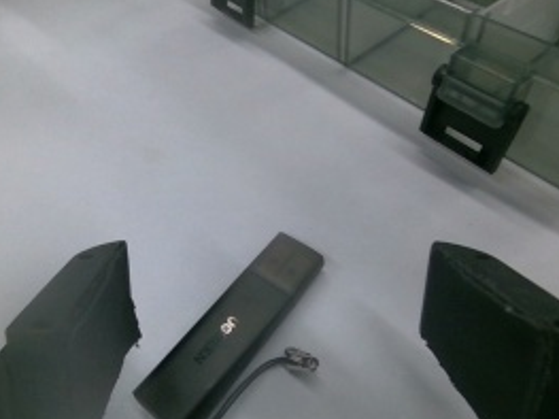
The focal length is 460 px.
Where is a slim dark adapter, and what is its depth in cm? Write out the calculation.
Position in the image: (181, 394)
Opposite edges: (206, 311), (253, 354)
Apparent span = sqrt((253 - 206)^2 + (354 - 311)^2) = 64 px
True span: about 1.7 cm
Depth = focal length * true span / apparent span = 460 * 1.7 / 64 = 12.2 cm
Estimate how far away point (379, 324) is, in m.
0.123
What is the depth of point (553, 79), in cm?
11.3
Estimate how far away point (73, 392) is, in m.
0.068
